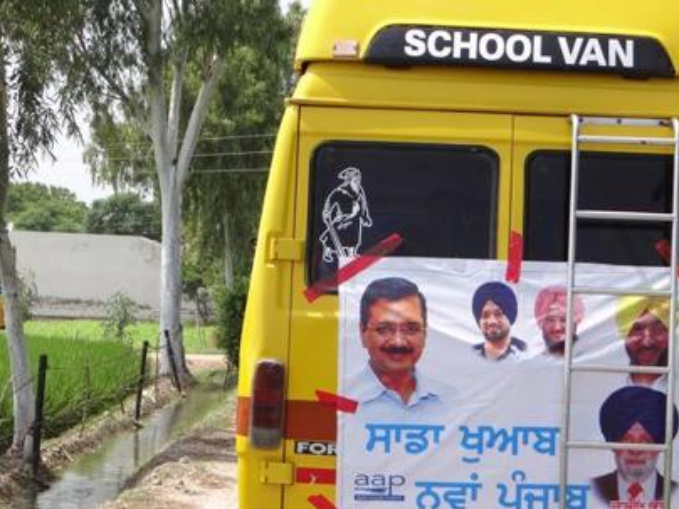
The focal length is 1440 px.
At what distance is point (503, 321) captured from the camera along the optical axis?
6.34m

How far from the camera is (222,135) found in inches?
1829

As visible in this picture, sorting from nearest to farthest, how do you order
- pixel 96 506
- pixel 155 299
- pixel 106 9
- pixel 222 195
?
pixel 96 506 < pixel 106 9 < pixel 222 195 < pixel 155 299

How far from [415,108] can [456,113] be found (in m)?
0.18

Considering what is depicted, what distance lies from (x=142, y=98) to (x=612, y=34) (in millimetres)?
24952

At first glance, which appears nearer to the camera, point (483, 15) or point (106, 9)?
point (483, 15)

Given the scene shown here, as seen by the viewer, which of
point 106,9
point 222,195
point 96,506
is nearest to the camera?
point 96,506

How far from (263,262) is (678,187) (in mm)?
1855

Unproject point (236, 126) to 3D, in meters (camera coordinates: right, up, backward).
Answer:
(-3.32, 4.10, -46.35)

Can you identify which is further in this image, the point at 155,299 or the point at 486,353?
the point at 155,299

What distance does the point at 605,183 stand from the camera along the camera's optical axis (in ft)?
21.3

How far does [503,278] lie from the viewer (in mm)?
6369

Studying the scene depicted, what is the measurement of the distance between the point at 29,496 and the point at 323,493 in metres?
9.84

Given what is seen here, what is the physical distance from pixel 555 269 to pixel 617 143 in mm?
637

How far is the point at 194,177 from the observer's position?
47962mm

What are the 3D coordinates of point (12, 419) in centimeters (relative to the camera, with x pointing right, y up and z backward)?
(-399, -201, -1749)

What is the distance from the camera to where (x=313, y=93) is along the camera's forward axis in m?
6.54

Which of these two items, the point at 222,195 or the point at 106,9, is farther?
the point at 222,195

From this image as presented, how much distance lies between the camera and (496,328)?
6.33 m

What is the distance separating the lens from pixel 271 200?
6473 mm

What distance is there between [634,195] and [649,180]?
0.31 feet

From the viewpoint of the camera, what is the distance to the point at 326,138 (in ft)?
21.4

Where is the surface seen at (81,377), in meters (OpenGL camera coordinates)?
(-4.15, -1.97, -23.06)
